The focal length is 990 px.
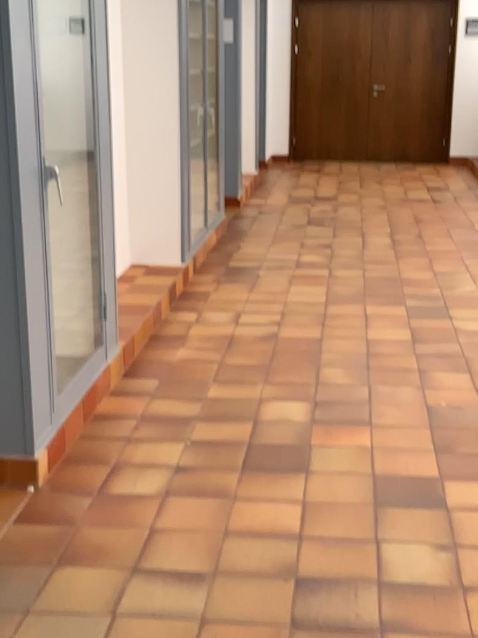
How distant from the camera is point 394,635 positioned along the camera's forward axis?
2.71 meters

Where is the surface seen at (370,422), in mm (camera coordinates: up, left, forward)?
(-441, -567, 4232)

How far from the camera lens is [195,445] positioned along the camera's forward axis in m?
3.98

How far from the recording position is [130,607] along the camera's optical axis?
9.35ft

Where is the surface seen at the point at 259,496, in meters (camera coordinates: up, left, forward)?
(-0.63, -0.08, 3.54)

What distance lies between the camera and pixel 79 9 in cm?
433

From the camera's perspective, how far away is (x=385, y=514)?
340cm

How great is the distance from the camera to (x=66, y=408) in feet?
14.1

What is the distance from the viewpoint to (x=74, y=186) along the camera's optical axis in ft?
14.5

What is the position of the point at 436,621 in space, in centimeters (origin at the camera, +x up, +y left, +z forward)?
(-84, -55, 277)

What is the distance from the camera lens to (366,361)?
16.3 ft

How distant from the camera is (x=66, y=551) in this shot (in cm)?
315
